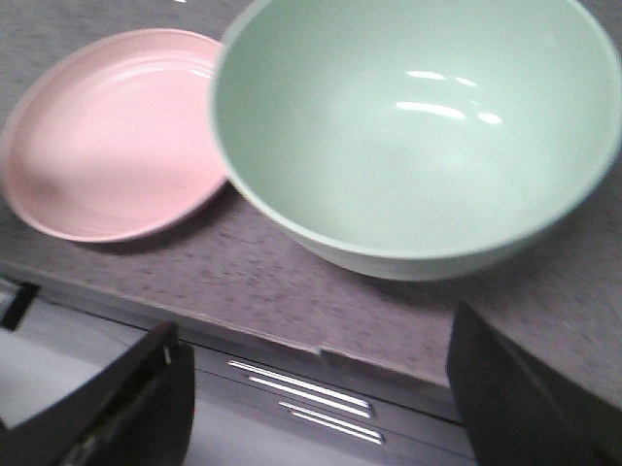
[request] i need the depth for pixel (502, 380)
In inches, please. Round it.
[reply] about 3 in
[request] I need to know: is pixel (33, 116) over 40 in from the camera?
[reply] no
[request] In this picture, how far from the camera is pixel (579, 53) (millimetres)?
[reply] about 245 mm
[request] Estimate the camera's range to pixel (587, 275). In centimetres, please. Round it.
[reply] about 27 cm
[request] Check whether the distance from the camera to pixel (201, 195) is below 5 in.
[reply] no
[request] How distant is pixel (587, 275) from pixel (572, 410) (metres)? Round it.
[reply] about 0.23 m
